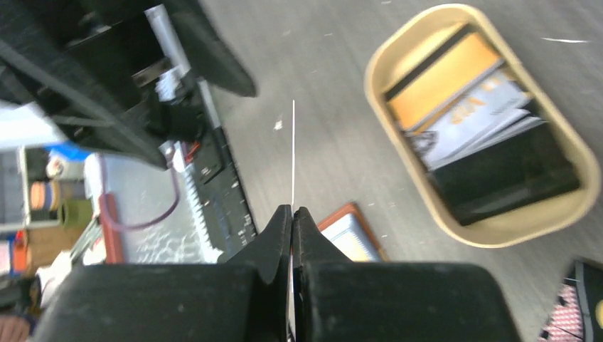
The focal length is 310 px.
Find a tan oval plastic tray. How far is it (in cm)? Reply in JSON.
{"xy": [545, 216], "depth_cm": 22.1}
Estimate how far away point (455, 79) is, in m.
0.248
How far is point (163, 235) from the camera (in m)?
0.600
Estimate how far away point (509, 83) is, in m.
0.228
